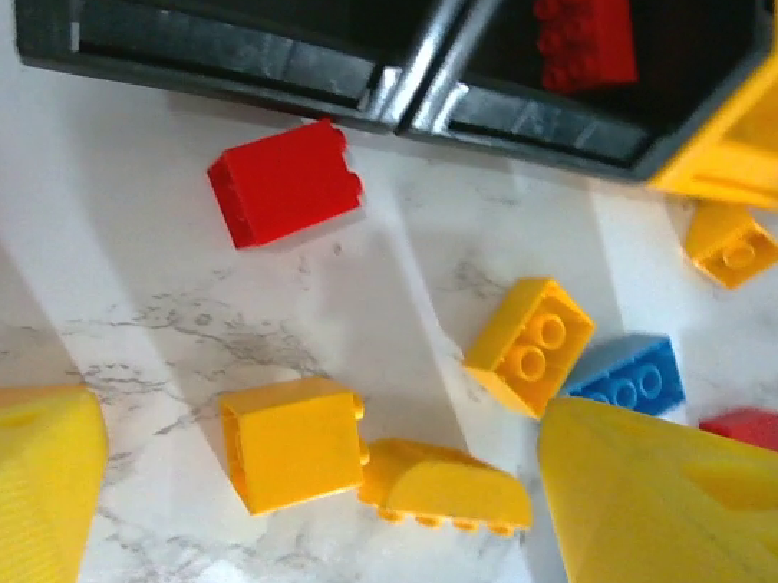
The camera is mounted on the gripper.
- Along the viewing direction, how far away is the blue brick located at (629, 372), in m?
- Roughly 0.244m.
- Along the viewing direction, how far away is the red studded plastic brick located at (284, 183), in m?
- Roughly 0.179m.
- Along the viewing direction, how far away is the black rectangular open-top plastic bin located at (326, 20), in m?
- Roughly 0.217m.
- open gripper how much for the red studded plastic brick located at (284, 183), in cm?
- Roughly 3.1cm.
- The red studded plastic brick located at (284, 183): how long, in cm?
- Roughly 4.6cm.
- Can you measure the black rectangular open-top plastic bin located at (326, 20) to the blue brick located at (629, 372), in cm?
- Roughly 19.7cm.
